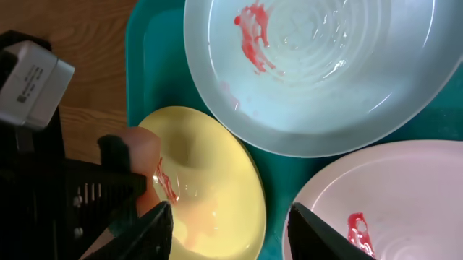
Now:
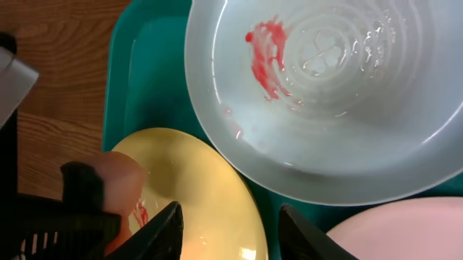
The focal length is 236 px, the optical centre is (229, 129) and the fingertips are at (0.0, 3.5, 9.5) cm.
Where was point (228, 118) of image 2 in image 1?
[227, 93]
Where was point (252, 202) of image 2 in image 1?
[252, 164]
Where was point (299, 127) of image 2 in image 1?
[285, 95]
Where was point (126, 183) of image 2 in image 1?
[147, 148]
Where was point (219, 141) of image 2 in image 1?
[220, 113]
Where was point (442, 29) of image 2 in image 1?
out of view
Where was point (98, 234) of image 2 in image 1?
[129, 188]
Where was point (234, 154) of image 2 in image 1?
[234, 123]
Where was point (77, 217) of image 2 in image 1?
[112, 175]
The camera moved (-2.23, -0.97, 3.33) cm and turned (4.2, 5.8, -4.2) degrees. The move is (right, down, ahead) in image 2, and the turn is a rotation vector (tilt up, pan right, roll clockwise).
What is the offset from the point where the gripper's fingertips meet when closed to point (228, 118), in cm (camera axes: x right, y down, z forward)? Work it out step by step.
Match in image 1: (227, 93)
Lens distortion: small
Without the rotation = (227, 93) rotated by (-4.2, -5.8, 4.2) degrees = (205, 109)
Shift in x = 205 - 228 = -23 px
Pixels from centre = 205 - 229 = -24 px
Depth = (focal length · move right - pixels from centre · move ahead) / shift = (236 · (-2.23) - (-24) · 3.33) / (-23) = (-526.28 - (-79.92)) / (-23) = -446.36 / (-23) = 19.4 cm
Right of the camera = (x - centre x) · depth / focal length = (228 - 229) · 19.4 / 236 = -0.1 cm
Down from the camera = (y - centre y) · depth / focal length = (118 - 129) · 19.4 / 236 = -0.9 cm
Offset = (right, down, depth) - fingertips = (-0.1, -0.9, 19.4) - (0.0, 3.5, 9.5) = (-0.1, -4.4, 9.9) cm
Between the fingers? no
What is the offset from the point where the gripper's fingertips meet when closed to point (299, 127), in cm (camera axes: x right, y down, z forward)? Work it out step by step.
Match in image 1: (285, 95)
Lens distortion: small
Without the rotation = (285, 95) rotated by (-4.2, -5.8, 4.2) degrees = (262, 116)
Shift in x = 262 - 299 = -37 px
Pixels from centre = 262 - 229 = 33 px
Depth = (focal length · move right - pixels from centre · move ahead) / shift = (236 · (-2.23) - 33 · 3.33) / (-37) = (-526.28 - 109.89) / (-37) = -636.17 / (-37) = 17.2 cm
Right of the camera = (x - centre x) · depth / focal length = (299 - 229) · 17.2 / 236 = 5.1 cm
Down from the camera = (y - centre y) · depth / focal length = (127 - 129) · 17.2 / 236 = -0.1 cm
Offset = (right, down, depth) - fingertips = (5.1, -0.1, 17.2) - (0.0, 3.5, 9.5) = (5.1, -3.6, 7.7) cm
Between the fingers? no
